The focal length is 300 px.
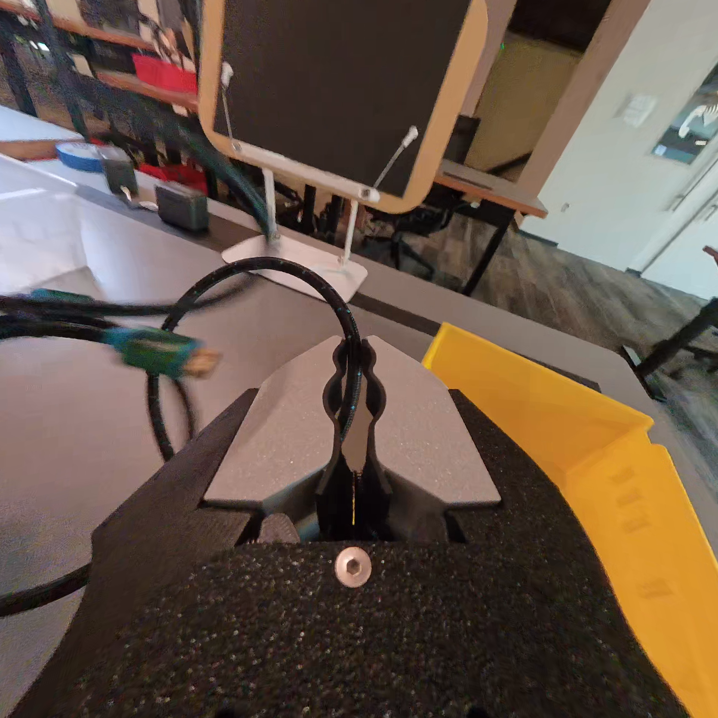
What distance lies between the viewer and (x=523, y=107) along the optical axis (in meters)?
4.969

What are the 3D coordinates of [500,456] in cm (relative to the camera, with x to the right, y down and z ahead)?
(3.5, 2.4, 7.4)

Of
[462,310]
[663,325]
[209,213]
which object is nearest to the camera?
[462,310]

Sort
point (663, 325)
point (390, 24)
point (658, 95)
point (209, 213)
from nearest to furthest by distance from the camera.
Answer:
point (390, 24) → point (209, 213) → point (663, 325) → point (658, 95)

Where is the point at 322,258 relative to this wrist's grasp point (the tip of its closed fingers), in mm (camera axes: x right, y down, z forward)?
(-68, -182, 429)

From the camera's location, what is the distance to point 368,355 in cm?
12.0

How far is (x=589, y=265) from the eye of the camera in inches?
148.58

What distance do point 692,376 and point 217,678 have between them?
10.703 ft

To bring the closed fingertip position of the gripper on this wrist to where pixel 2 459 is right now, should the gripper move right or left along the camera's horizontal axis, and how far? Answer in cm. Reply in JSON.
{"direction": "left", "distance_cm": 25.8}

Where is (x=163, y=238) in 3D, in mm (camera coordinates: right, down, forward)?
(-324, -201, 500)

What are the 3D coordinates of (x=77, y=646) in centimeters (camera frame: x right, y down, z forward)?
(-4.1, 4.2, 4.4)

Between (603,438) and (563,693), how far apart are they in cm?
34.0

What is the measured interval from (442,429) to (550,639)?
0.145 feet

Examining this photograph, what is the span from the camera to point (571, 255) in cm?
394.1

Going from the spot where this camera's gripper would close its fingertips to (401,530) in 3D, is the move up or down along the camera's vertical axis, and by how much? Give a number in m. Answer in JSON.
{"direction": "down", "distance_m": 0.124}

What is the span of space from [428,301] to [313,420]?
0.516 m

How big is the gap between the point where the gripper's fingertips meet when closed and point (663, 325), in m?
3.960

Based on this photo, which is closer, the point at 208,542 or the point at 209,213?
the point at 208,542

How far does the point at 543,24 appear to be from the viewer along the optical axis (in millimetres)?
4510

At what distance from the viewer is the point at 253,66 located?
383 mm

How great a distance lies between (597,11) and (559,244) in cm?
339.2

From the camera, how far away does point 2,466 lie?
0.710 feet

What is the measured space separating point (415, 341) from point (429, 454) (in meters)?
0.393

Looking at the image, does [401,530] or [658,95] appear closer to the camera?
[401,530]

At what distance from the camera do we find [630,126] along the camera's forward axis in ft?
10.553

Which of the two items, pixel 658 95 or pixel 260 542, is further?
pixel 658 95

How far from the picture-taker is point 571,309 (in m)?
2.595
